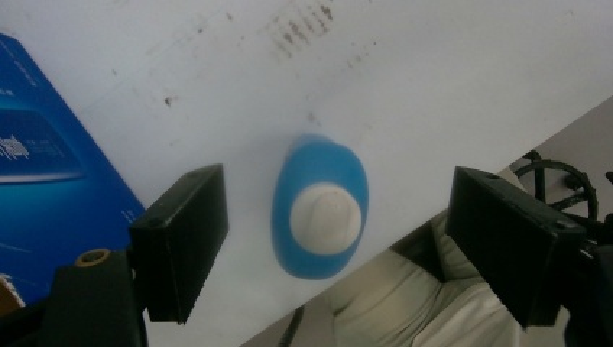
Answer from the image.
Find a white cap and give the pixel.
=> [324, 217]
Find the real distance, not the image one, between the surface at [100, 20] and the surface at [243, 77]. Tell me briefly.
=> ~0.146 m
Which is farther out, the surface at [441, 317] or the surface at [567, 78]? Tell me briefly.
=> The surface at [441, 317] is deeper.
